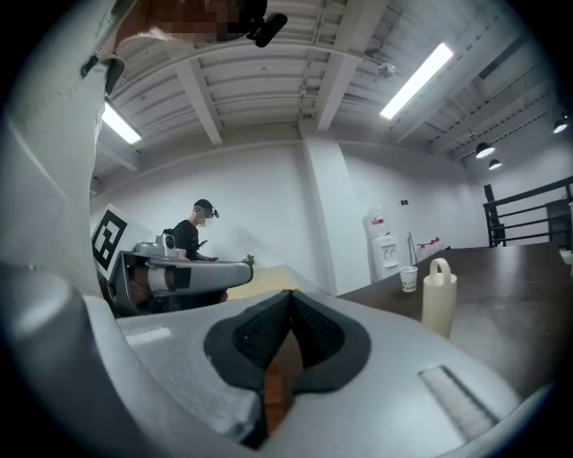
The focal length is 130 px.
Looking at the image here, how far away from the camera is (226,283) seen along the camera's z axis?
112mm

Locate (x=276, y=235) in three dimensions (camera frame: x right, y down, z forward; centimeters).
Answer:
(-19.1, 13.1, 175.7)

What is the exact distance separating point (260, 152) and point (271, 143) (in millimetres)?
211

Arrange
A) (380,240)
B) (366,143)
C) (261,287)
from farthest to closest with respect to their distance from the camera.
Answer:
(366,143)
(380,240)
(261,287)

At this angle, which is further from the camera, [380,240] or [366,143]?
[366,143]

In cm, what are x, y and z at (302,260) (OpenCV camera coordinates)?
(15.2, 46.7, 175.9)

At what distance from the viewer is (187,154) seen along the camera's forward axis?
1.645m

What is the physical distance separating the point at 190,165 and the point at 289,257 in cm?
205.5

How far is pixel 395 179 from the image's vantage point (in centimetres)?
208.5

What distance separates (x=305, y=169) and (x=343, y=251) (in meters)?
1.280

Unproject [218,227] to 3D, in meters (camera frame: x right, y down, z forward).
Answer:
(-0.969, 0.025, 1.671)

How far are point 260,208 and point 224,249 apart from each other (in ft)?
2.371

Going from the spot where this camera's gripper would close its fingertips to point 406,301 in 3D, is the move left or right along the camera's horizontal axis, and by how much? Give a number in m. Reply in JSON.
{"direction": "right", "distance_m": 0.426}

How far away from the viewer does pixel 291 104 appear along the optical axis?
155.1 centimetres

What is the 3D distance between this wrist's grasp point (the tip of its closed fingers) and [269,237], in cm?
166.2

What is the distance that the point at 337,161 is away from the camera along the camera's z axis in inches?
68.63

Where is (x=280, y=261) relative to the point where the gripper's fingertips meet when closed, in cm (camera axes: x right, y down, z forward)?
(-12.5, 41.6, 161.8)

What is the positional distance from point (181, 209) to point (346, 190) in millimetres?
2337

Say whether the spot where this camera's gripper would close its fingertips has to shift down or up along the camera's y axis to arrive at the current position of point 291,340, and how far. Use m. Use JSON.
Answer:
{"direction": "down", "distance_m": 0.296}

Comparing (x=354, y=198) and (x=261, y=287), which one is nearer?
(x=261, y=287)

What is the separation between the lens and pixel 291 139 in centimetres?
186.9

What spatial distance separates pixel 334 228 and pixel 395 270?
1.089m

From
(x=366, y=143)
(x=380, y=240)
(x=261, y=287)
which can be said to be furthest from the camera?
(x=366, y=143)

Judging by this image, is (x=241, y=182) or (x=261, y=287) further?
(x=241, y=182)

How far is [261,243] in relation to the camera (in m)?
1.722

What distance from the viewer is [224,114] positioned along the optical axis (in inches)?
58.89

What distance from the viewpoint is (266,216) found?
5.800 ft
